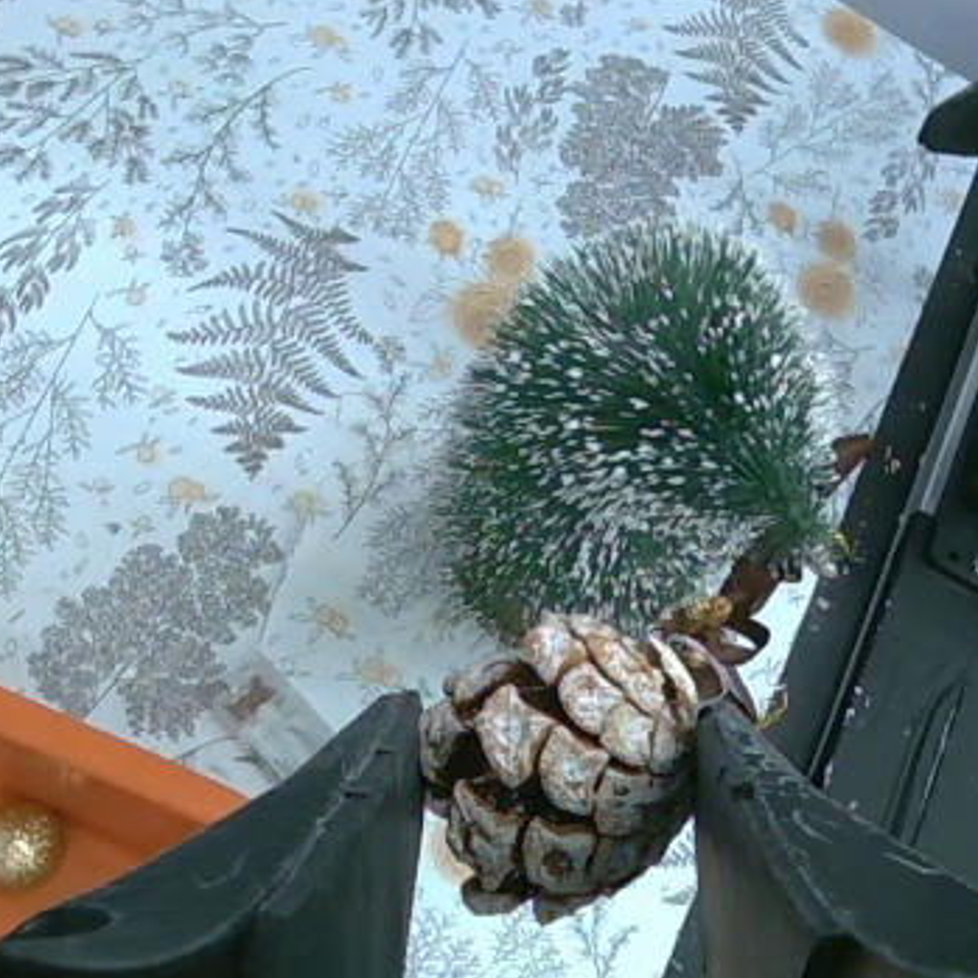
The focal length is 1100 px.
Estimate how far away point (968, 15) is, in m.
0.78
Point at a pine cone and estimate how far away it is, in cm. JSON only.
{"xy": [559, 741], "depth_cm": 12.8}
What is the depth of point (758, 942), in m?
0.09
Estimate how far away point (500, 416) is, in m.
0.27
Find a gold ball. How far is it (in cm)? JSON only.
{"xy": [12, 853], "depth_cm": 44.4}
